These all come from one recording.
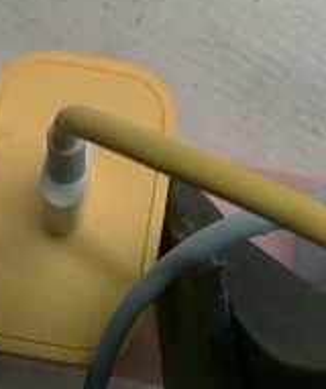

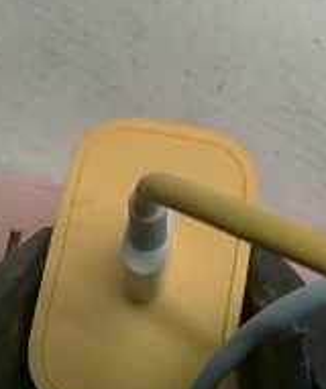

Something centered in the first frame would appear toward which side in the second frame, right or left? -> right
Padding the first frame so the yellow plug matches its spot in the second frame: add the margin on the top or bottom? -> top
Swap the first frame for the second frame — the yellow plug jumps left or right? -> right
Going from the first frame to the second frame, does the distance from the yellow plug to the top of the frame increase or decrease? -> increase
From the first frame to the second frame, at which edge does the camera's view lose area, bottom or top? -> bottom
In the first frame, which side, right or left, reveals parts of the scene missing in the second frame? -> right
